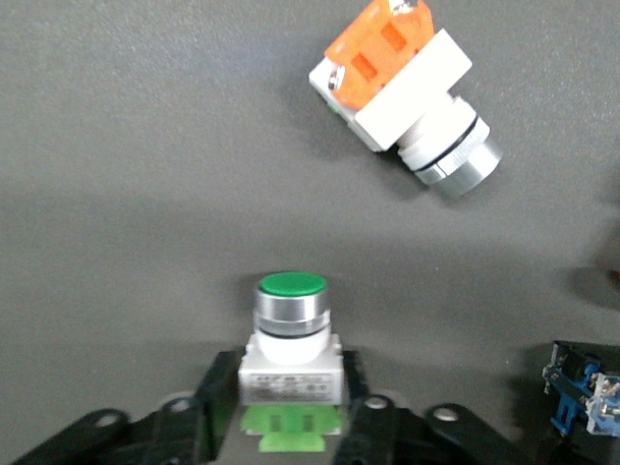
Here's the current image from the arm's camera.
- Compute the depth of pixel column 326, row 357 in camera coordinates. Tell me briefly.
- Approximately 14.3 centimetres.
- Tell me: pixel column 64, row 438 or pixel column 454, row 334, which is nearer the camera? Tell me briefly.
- Pixel column 64, row 438, by the look of it.
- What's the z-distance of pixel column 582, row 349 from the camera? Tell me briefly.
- 15.8 centimetres or so.
